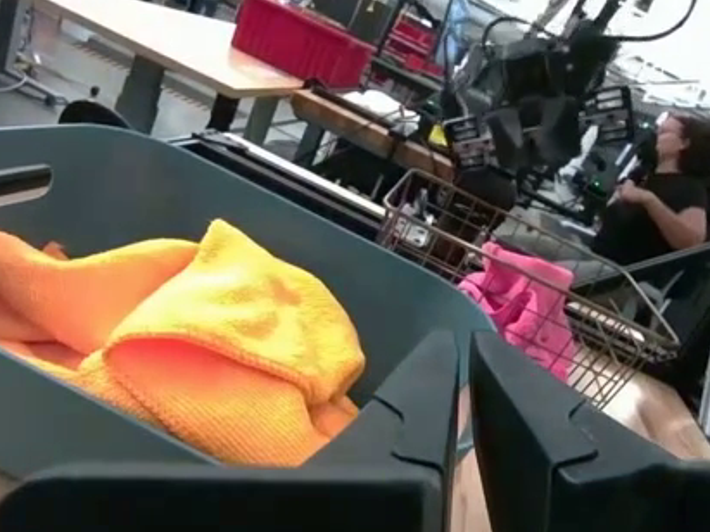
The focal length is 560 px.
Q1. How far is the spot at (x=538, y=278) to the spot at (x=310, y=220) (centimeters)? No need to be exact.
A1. 24 centimeters

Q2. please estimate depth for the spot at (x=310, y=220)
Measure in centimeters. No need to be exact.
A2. 37 centimeters

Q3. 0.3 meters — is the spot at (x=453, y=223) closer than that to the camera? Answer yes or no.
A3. No

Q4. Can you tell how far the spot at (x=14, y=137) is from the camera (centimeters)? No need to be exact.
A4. 31 centimeters

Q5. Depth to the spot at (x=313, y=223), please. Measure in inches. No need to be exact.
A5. 15 inches

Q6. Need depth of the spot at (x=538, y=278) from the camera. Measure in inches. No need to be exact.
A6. 20 inches

